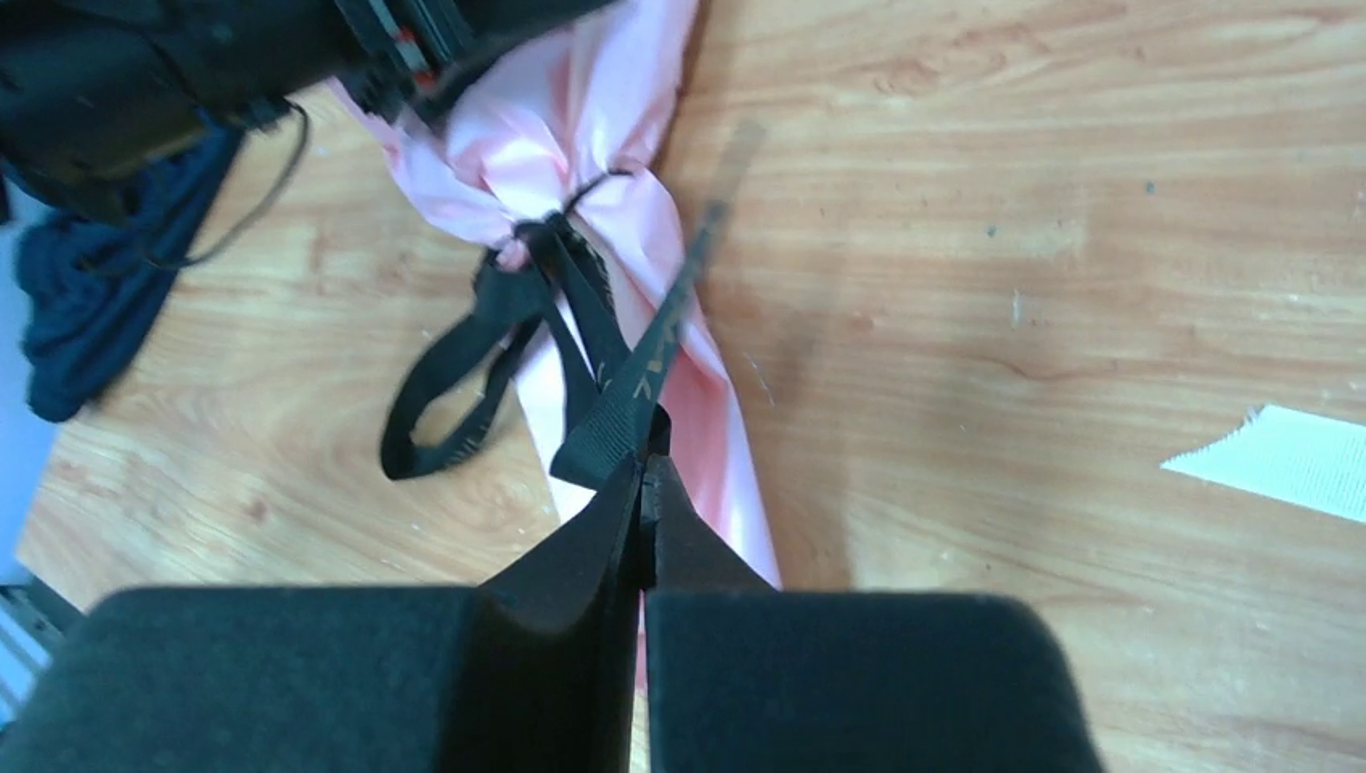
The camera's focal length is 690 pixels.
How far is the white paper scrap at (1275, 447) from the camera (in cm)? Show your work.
True span ≈ 2.4 cm
Endpoints: (1263, 494), (1286, 409)
Apparent span = √((1286 - 1263)² + (494 - 409)²) = 88 px
Distance from the camera = focal length × true span / apparent span = 690 × 2.4 / 88 = 18.8 cm
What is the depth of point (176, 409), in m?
0.50
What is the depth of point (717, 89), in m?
0.31
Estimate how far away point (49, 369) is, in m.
0.53
